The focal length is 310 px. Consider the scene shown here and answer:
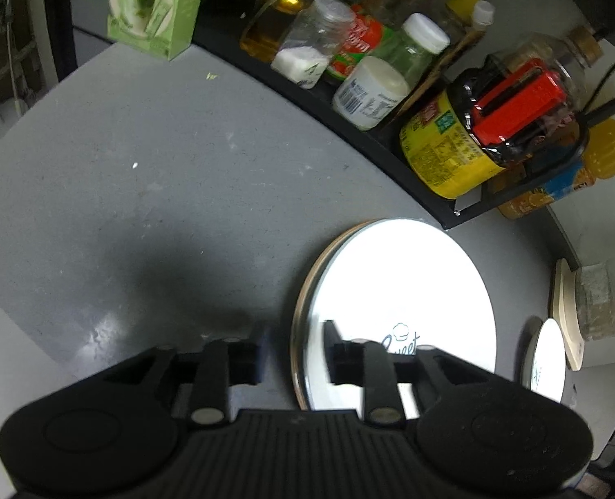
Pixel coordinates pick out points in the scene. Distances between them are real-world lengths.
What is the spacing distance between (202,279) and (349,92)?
20.7 centimetres

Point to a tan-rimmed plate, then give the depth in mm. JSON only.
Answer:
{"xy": [303, 310], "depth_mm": 179}

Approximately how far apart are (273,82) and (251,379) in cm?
25.8

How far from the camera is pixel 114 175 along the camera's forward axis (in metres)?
0.186

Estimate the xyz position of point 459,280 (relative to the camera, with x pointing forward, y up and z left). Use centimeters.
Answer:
(23.5, -2.6, -12.9)

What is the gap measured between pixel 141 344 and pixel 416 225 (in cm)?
21.2

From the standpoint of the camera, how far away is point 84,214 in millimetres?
171

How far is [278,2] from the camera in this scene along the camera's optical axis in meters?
0.204

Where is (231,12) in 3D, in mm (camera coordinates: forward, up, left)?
(263, 273, 83)

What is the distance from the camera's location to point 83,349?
14.9 centimetres

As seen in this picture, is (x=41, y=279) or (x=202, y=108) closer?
(x=41, y=279)

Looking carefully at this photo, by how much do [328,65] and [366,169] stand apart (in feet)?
0.360

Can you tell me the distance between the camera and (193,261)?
7.78 inches

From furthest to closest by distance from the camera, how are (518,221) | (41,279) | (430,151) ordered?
1. (518,221)
2. (430,151)
3. (41,279)

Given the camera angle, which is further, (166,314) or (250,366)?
(166,314)

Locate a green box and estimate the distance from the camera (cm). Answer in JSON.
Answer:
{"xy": [157, 19], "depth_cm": 18.3}

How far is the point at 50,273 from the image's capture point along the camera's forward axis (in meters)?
0.150

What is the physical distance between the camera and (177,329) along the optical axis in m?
0.181

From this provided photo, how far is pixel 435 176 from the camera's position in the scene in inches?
10.49
